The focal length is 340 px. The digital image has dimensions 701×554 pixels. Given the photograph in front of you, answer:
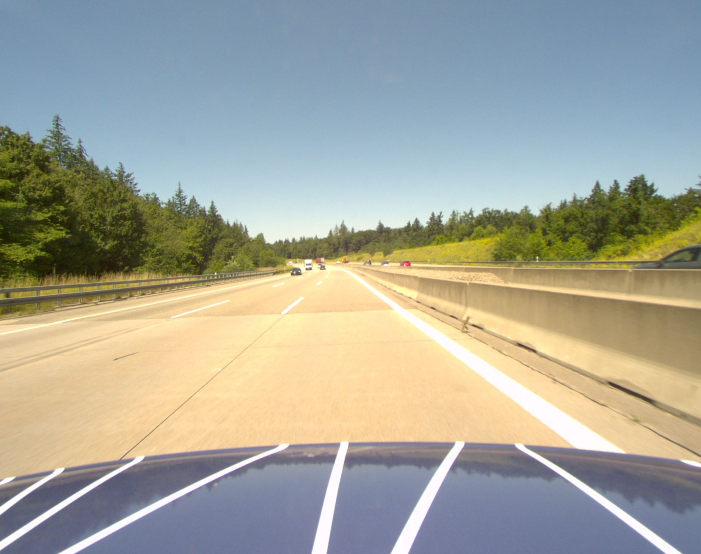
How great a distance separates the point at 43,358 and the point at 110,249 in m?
28.9

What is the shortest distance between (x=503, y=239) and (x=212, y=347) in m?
65.0

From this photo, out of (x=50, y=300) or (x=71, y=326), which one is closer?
(x=71, y=326)

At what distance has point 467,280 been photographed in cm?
1619

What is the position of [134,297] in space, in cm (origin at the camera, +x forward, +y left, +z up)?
(2241, 1428, -132)

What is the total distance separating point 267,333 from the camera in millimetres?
8833

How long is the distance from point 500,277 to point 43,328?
1776 centimetres

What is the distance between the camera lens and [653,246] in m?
34.5

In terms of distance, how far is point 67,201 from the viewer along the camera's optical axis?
2329cm

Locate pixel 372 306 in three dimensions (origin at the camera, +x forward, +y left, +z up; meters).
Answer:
(13.84, -0.90, -1.19)

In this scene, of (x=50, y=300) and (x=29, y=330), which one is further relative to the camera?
(x=50, y=300)

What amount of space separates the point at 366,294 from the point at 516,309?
13306 mm

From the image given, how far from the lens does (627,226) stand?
238ft

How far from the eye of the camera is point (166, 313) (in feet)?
45.8

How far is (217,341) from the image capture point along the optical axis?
8.07 m

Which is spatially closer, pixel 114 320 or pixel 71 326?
pixel 71 326

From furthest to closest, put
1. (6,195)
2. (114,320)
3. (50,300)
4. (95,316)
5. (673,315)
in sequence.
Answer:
(6,195)
(50,300)
(95,316)
(114,320)
(673,315)

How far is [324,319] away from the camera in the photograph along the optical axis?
427 inches

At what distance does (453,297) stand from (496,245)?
68.3m

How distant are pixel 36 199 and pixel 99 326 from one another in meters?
16.0

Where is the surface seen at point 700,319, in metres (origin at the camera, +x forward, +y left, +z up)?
(6.92, -6.97, -0.84)

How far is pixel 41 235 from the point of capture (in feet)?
66.3

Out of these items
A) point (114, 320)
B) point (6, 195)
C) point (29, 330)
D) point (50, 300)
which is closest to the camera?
point (29, 330)
